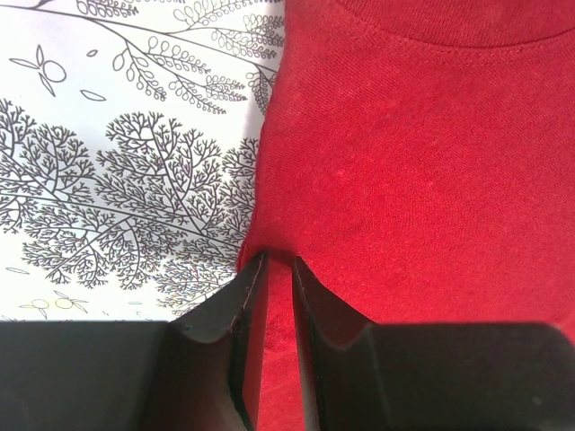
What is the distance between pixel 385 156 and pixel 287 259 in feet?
0.192

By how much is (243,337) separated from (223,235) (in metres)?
0.072

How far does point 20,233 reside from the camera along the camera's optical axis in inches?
4.93

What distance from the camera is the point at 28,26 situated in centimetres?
9.0

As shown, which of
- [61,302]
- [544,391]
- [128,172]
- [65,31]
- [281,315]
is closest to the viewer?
[544,391]

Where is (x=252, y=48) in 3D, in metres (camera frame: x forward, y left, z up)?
(0.101, 0.008, 0.049)

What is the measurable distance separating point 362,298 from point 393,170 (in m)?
0.070

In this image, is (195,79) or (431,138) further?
(431,138)

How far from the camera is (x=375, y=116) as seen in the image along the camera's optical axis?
11.7 centimetres

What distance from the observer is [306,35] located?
0.326ft

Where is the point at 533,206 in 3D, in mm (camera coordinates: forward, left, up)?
(149, -108, 5)

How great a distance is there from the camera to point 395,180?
0.134 meters

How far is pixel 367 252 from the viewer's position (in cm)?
15.4

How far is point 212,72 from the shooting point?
0.338 ft

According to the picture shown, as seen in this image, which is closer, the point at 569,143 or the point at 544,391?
the point at 544,391

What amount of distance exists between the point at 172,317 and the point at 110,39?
0.117m

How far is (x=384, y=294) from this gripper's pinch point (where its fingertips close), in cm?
6.0

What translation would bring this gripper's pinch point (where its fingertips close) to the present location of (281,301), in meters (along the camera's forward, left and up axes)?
(0.018, -0.002, -0.021)

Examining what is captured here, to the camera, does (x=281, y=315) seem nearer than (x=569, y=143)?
No

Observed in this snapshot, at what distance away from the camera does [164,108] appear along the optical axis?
0.107 meters

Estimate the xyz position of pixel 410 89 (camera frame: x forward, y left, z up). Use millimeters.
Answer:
(113, -42, 42)

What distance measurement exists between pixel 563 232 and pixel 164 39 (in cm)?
18.3

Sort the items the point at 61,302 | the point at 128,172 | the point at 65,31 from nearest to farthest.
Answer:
the point at 65,31 → the point at 128,172 → the point at 61,302

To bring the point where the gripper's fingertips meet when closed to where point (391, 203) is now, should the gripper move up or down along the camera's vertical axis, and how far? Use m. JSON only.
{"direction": "up", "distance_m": 0.024}

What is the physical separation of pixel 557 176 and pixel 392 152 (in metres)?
0.074

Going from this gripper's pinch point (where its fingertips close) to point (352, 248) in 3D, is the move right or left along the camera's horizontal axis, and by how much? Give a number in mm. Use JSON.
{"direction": "right", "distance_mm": 32}

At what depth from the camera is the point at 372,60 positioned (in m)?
0.106
